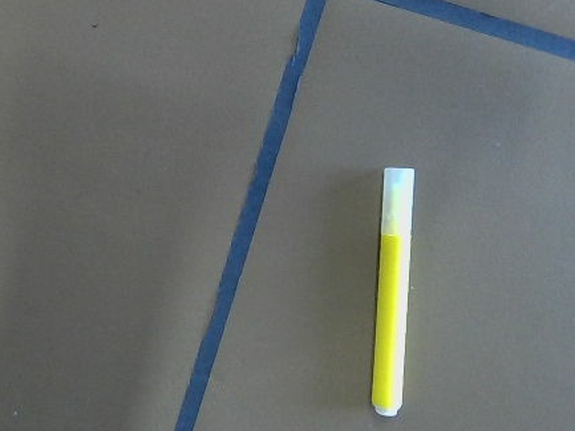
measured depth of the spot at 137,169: 33.0 centimeters
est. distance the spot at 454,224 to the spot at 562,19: 12.2 centimeters
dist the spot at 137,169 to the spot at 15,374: 13.4 centimeters
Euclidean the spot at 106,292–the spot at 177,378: 6.2 centimeters
